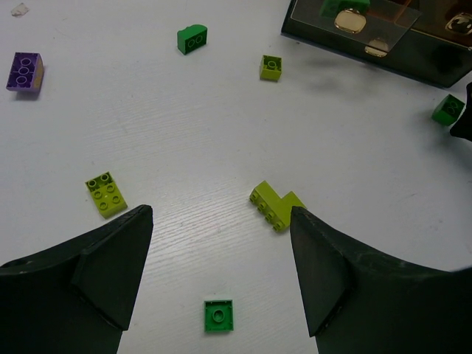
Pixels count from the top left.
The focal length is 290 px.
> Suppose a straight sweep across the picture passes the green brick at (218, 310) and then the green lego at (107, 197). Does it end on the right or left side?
left
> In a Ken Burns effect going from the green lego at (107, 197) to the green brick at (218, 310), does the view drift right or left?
right
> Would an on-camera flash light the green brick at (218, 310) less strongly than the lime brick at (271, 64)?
no
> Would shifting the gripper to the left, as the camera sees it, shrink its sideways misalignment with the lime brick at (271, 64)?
no
